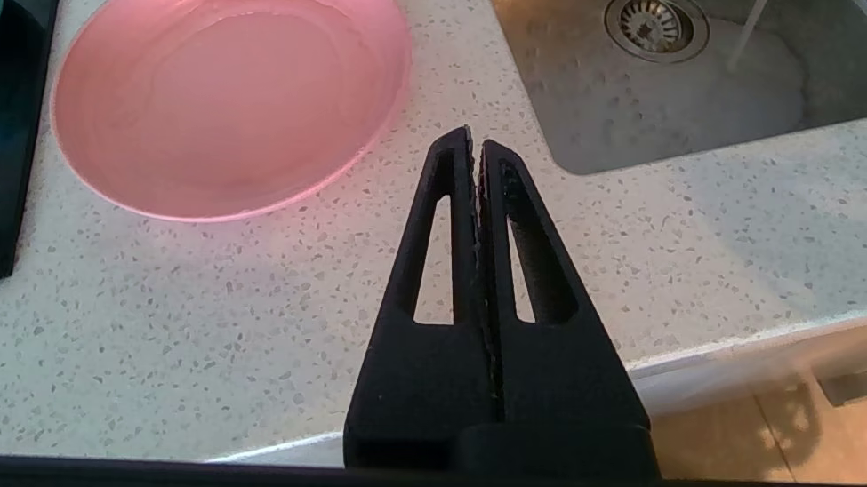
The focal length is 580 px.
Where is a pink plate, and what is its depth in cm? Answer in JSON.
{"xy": [231, 78], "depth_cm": 36.9}
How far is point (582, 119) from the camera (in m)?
0.589
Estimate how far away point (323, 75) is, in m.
0.362
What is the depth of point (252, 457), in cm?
24.5
